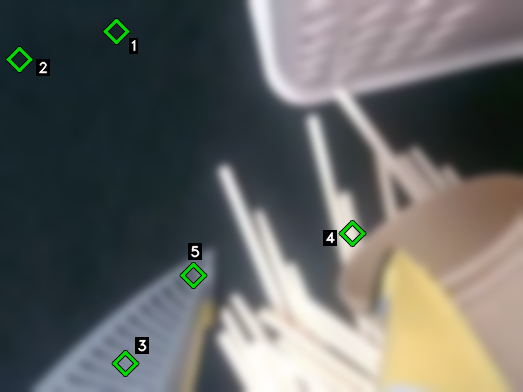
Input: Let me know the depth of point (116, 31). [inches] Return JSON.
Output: {"result_in": 8.7}
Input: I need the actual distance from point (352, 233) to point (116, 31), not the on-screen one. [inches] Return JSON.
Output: {"result_in": 5.8}
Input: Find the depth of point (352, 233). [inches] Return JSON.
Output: {"result_in": 8.2}
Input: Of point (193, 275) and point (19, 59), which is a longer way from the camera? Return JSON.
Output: {"result": "point (19, 59)"}
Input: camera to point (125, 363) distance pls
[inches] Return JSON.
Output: {"result_in": 3.5}
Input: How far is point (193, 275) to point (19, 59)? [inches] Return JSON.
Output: {"result_in": 6.5}
